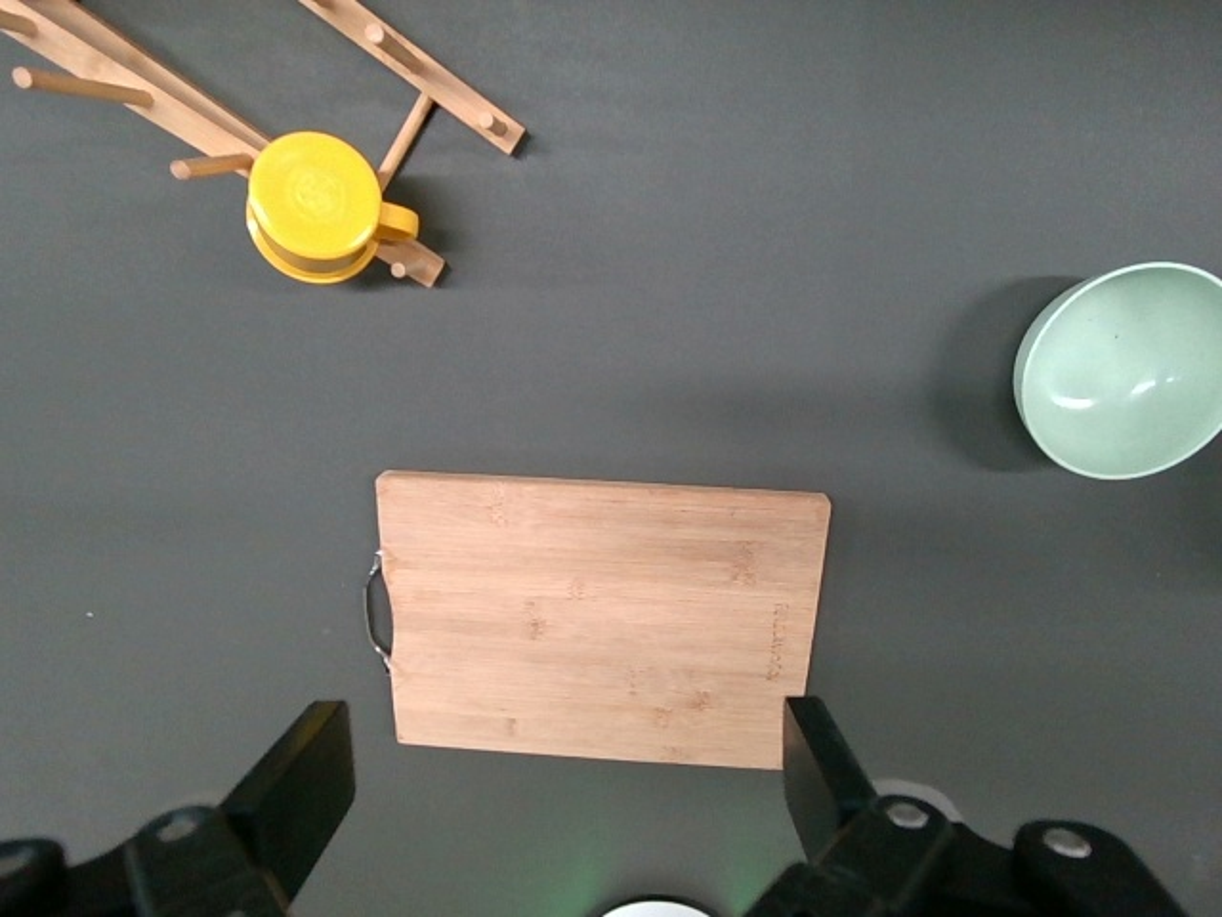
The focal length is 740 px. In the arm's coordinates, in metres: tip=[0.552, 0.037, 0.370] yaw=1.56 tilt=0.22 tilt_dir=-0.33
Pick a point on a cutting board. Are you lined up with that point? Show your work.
Cutting board: pixel (602, 614)
Going straight down, the gripper lands at: (638, 398)
Error right in the picture: about -0.028 m
Error up in the picture: about -0.165 m
Picture right, in the arm's axes = (cos(yaw), sin(yaw)) = (cos(1.56), sin(1.56)) = (0.011, 1.000)
Picture up, in the arm's axes = (-sin(yaw), cos(yaw)) = (-1.000, 0.011)
Move = error right * picture right + error up * picture up = -0.028 * (0.011, 1.000) + (-0.165) * (-1.000, 0.011) = (0.165, -0.030) m
Target = tip + move = (0.552, 0.037) + (0.165, -0.030) = (0.717, 0.007) m
Distance to move = sqrt(0.165^2 + (-0.030)^2) = 0.168 m
Lined up (within 0.02 m)? 0.168 >= 0.02, so no
